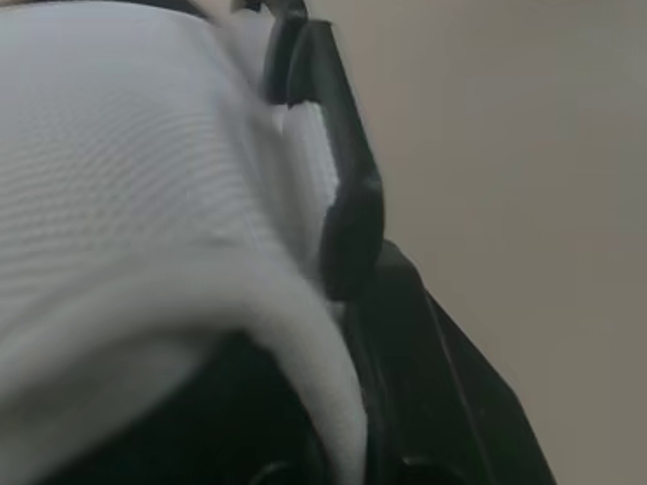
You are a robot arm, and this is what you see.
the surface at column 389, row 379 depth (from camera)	0.06 m.
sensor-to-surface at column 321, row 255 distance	0.07 m.
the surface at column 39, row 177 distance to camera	0.06 m.
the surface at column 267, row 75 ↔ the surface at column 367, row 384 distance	0.04 m.
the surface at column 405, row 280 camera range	0.07 m.
